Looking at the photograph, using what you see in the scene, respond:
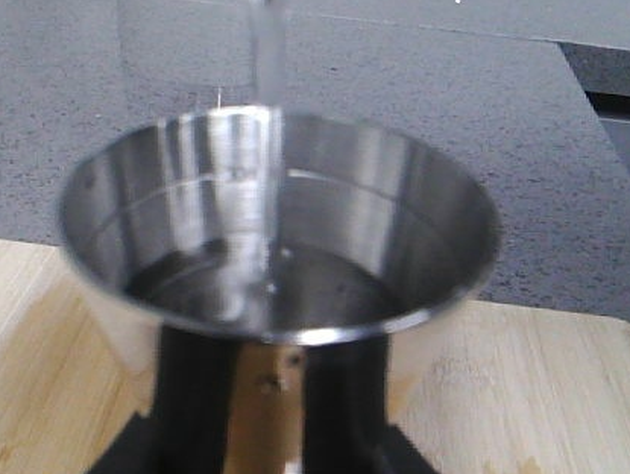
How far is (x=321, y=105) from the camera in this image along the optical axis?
486 millimetres

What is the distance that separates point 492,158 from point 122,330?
0.399 metres

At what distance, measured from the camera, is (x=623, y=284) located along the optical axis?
34.9 centimetres

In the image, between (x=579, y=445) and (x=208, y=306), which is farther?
(x=579, y=445)

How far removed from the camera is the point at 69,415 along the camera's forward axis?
0.220 meters

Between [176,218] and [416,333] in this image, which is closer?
[416,333]

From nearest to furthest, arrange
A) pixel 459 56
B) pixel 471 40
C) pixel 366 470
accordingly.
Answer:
pixel 366 470, pixel 459 56, pixel 471 40

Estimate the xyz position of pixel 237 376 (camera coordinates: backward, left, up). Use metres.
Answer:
(-0.068, 0.007, -0.013)

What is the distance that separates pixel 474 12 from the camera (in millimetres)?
709

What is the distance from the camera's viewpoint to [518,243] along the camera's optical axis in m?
0.369

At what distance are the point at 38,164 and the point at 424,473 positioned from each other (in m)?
0.335

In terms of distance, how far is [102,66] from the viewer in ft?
1.647

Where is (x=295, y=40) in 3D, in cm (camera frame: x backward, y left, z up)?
(-59.0, 1.6, 15.5)

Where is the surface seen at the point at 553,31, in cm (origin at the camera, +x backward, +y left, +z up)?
(-68.2, -21.0, 18.2)

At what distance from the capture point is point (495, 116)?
0.504m

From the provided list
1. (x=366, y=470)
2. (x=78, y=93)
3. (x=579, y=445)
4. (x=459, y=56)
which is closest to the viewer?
(x=366, y=470)

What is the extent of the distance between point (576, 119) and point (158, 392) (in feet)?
1.594

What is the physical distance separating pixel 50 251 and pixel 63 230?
0.729 ft

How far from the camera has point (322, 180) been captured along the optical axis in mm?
104

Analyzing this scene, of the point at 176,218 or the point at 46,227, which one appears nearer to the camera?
the point at 176,218

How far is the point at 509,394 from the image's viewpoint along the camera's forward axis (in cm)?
25.4

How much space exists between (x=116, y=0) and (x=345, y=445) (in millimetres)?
612

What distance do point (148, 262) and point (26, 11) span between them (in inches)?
21.62
